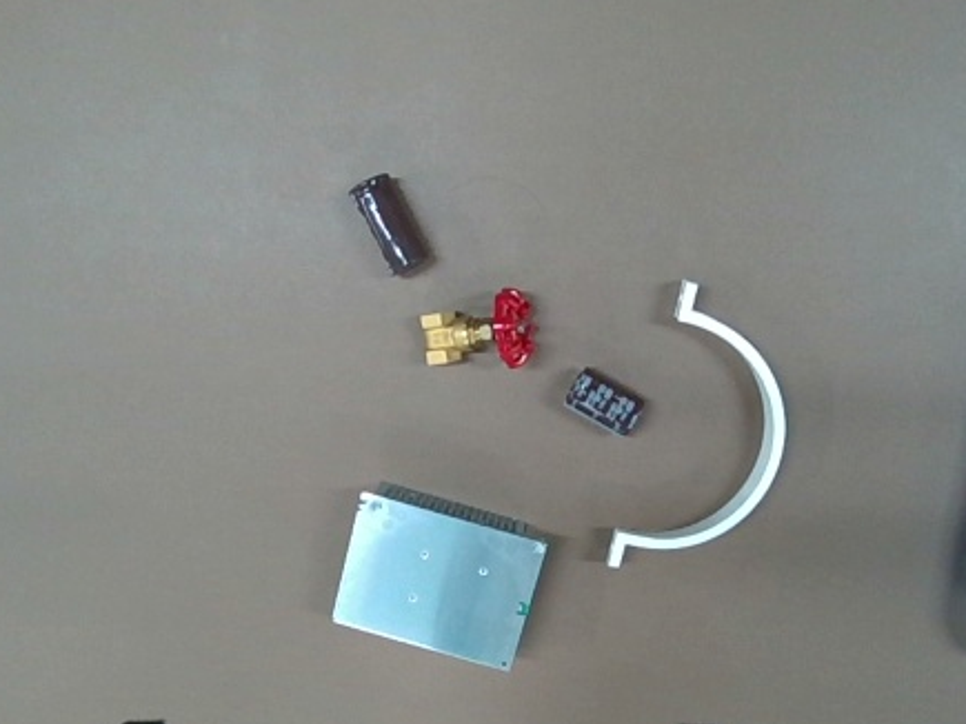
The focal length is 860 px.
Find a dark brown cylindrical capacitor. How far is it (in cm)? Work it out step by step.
Pixel: (403, 243)
Edge pixels: (369, 181), (416, 269)
Apparent span = √((416 − 369)² + (269 − 181)²) = 100 px
Physical span ≈ 6.3 cm
Depth = focal length × physical span / apparent span = 860 × 6.3 / 100 = 54.2 cm
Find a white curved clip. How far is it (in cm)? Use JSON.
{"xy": [738, 509], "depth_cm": 57.4}
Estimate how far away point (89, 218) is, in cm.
59.7
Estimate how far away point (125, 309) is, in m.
0.608
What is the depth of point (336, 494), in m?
0.622
